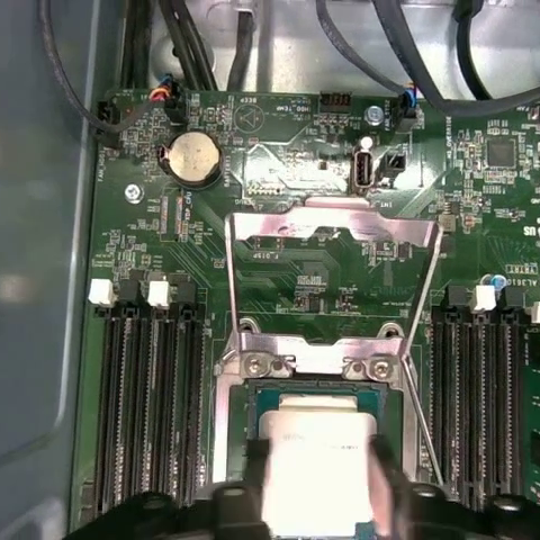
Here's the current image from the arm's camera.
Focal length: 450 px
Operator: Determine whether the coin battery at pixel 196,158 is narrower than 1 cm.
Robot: No.
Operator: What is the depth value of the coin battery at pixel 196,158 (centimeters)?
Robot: Roughly 17.2 cm.
